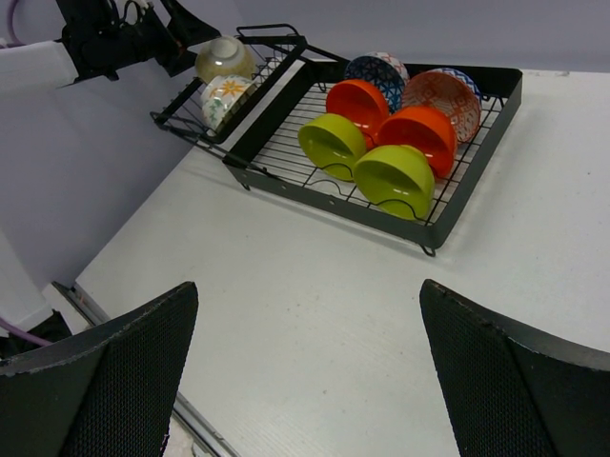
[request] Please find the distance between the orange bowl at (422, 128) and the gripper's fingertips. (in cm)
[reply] approximately 37.9 cm
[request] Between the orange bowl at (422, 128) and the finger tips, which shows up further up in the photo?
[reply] the orange bowl at (422, 128)
